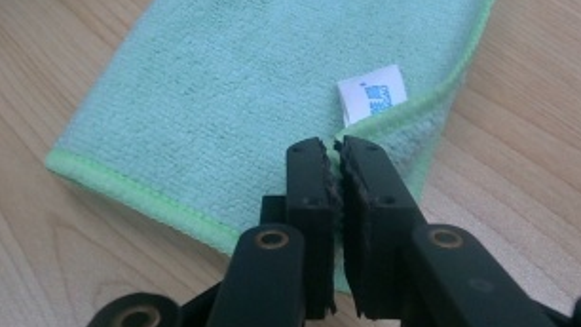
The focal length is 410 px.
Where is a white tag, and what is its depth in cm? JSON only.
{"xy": [373, 92], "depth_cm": 13.2}
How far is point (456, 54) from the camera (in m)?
0.14
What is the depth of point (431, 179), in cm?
12.9
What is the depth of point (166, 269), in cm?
12.9
